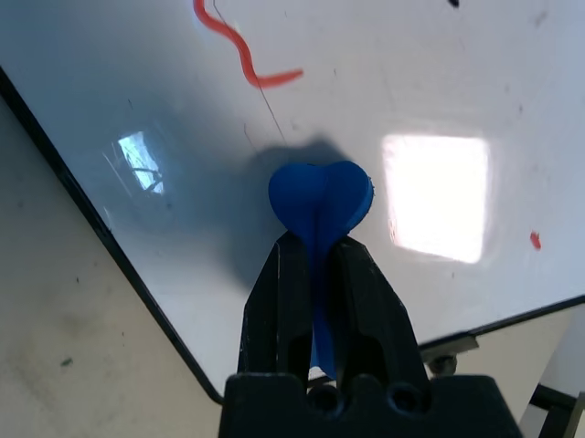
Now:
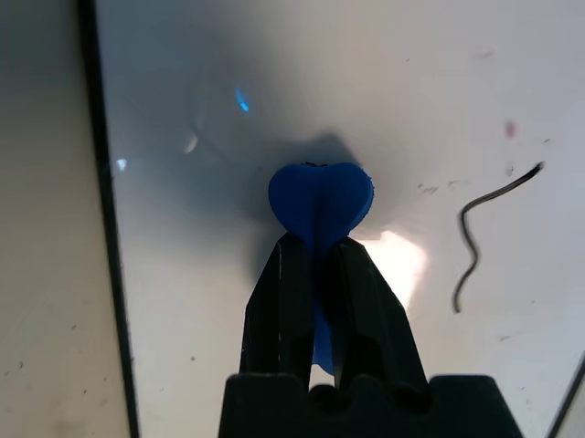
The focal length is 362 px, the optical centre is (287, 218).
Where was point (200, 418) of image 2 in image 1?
[221, 289]
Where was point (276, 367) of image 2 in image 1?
on the gripper
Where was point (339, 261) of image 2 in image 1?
on the gripper
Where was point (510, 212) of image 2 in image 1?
out of view
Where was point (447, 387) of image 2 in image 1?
on the gripper
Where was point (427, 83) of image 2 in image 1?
out of view
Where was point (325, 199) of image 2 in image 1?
moved
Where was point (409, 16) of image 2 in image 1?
out of view
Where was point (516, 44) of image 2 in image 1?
out of view
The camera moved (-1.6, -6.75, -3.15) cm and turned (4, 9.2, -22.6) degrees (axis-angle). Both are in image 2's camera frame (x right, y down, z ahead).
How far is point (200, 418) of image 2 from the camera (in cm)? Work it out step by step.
Same point in image 1: (221, 289)
Lens distortion: small
With the camera's turn undone = (221, 289) rotated by (-4, -9.2, 22.6) degrees = (129, 274)
Shift in y = 274 - 418 = -144 px
Pixels from centre = 274 - 218 = 56 px
Depth = (focal length * move down - pixels from centre * move ahead) / shift = (362 * (-6.75) - 56 * (-3.15)) / (-144) = (-2443.5 - (-176.4)) / (-144) = -2267.1 / (-144) = 15.7 cm
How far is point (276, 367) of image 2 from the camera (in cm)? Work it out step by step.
Same point in image 1: it moves with the camera, so can't triangulate
Estimated depth ≈ 7.2 cm
